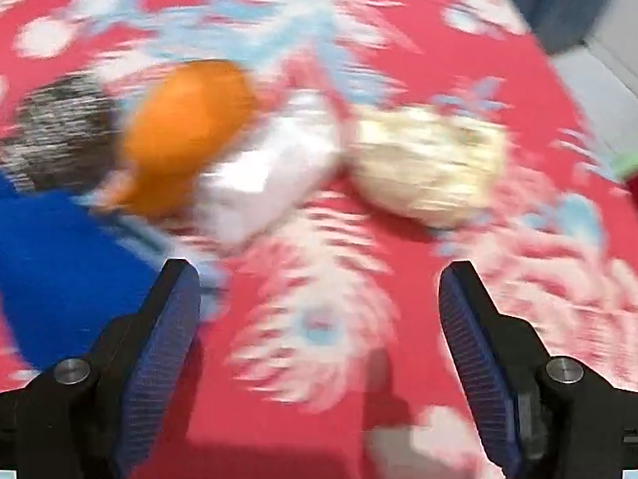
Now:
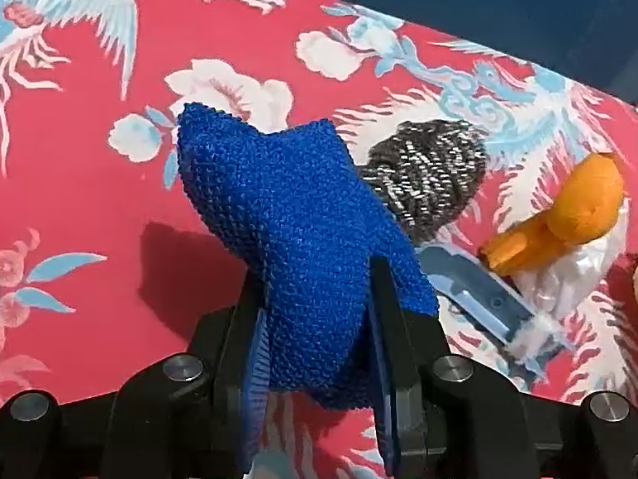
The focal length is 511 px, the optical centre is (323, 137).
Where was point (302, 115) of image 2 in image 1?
[6, 101]
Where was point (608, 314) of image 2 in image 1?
[330, 232]
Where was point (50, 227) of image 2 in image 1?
out of view
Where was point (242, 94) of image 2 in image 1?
out of view
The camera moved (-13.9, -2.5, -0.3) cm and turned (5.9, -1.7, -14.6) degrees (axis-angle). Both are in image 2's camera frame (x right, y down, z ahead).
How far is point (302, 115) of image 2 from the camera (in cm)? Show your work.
Match in image 1: (6, 101)
Lens distortion: too large to triangulate
Depth ≈ 23.5 cm
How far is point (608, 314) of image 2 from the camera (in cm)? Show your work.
Match in image 1: (330, 232)
Lens distortion: too large to triangulate
Depth ≈ 20.6 cm
